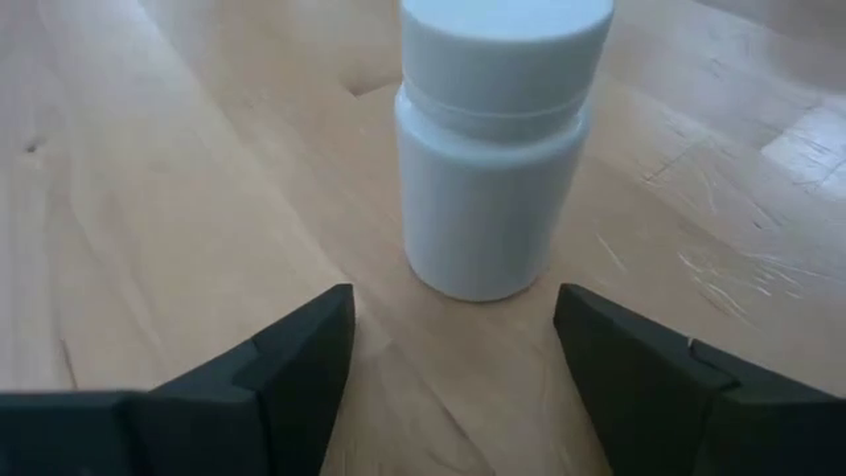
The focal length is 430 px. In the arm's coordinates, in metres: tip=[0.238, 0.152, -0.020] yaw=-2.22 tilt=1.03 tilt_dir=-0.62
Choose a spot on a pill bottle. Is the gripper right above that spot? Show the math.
Pill bottle: at (496, 147)
Spot straight below the gripper: (462, 335)
Offset right in the picture ≈ 0.006 m
Offset up in the picture ≈ 0.010 m
Picture right, in the arm's axes = (cos(yaw), sin(yaw)) = (cos(-2.22), sin(-2.22)) = (-0.605, -0.797)
Picture up, in the arm's axes = (-sin(yaw), cos(yaw)) = (0.797, -0.605)
Move = offset right * picture right + offset up * picture up = 0.006 * (-0.605, -0.797) + 0.010 * (0.797, -0.605) = (0.004, -0.011) m
New position = tip + move = (0.238, 0.152) + (0.004, -0.011) = (0.242, 0.141) m
Distance to move = sqrt(0.004^2 + (-0.011)^2) = 0.012 m
Lined up (within 0.02 m)? 0.012 < 0.02, so yes
